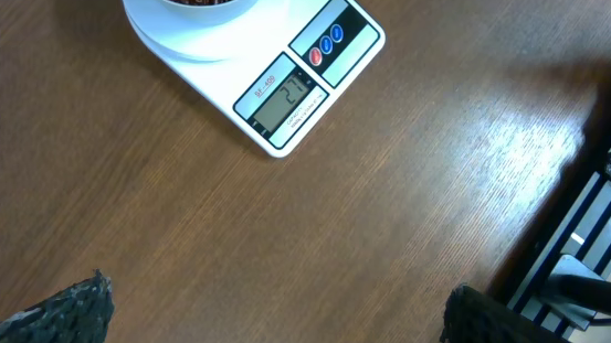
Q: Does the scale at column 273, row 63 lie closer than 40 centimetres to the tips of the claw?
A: Yep
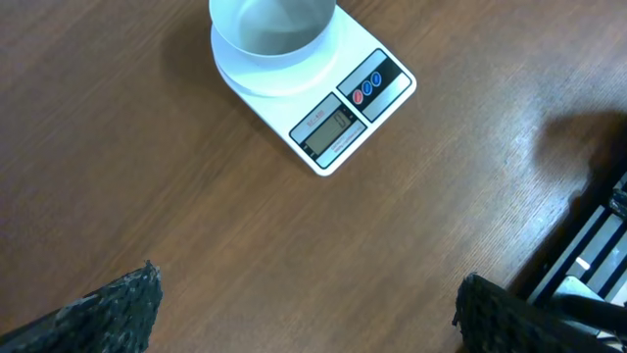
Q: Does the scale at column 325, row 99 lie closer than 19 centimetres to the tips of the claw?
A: Nope
